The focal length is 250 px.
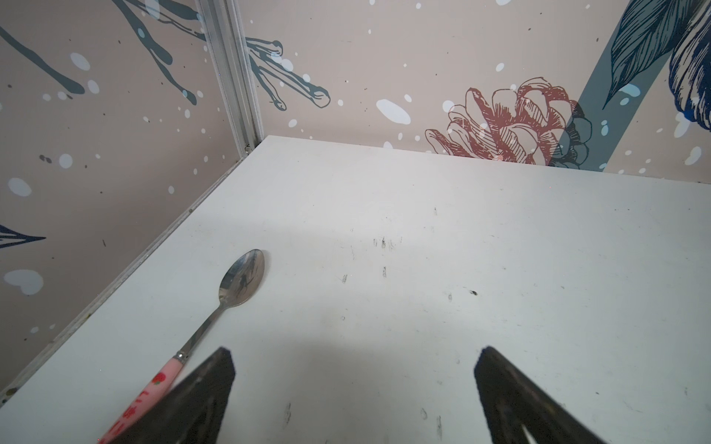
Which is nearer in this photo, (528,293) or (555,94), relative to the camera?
(528,293)

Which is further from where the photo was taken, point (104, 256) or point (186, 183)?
point (186, 183)

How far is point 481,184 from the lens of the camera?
1.195ft

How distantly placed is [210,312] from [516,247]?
0.313m

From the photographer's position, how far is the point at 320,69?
1.363 feet

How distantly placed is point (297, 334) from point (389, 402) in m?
0.082

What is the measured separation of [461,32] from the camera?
0.358 metres

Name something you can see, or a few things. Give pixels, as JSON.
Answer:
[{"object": "pink handle", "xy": [152, 395]}]

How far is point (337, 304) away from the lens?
22.2cm

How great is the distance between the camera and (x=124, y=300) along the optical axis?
21.9cm

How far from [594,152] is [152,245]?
68.9cm

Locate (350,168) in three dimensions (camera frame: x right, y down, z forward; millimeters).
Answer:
(-6, -70, 387)

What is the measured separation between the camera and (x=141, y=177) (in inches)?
12.04

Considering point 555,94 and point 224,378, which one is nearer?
point 224,378

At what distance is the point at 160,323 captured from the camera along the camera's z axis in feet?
0.674

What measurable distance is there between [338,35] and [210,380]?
43.4cm

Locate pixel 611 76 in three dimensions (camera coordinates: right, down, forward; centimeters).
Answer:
(37.3, -19.0, 36.0)

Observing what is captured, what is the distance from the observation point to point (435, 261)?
0.852 feet
